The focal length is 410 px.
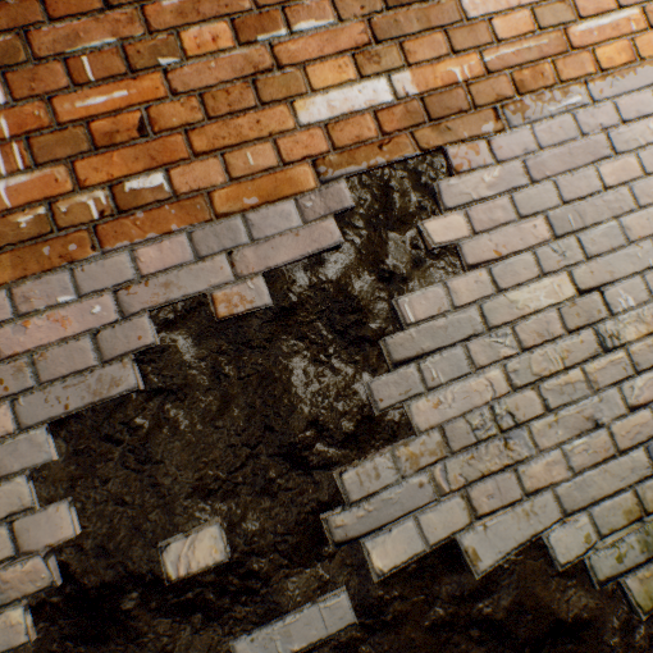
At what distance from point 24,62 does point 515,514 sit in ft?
5.91

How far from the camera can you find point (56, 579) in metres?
0.95

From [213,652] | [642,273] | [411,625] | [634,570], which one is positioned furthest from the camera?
[642,273]

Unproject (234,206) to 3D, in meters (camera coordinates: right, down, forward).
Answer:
(-0.26, -0.33, 1.14)

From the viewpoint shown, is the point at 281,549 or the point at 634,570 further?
the point at 634,570

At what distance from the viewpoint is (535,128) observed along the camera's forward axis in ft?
4.26

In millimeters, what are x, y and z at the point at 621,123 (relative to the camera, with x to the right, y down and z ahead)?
(952, -656, 1345)

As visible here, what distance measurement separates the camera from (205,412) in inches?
41.8

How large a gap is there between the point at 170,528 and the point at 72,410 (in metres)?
0.38

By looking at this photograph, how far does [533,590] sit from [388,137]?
1329 mm

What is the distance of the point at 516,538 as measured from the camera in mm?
1119

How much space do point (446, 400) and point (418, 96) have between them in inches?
35.8

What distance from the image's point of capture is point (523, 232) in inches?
49.1

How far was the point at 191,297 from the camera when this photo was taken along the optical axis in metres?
1.08

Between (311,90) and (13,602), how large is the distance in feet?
5.00

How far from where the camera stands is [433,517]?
110 centimetres

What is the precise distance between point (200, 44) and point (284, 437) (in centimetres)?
113

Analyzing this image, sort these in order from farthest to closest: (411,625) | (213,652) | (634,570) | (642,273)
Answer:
(642,273), (634,570), (411,625), (213,652)

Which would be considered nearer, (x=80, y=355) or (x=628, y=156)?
(x=80, y=355)

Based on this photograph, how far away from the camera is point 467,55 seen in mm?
1284

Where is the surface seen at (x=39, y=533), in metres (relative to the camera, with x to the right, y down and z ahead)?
(-0.68, 0.49, 0.95)

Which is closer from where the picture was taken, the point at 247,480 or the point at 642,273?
the point at 247,480

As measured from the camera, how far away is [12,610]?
0.94 metres
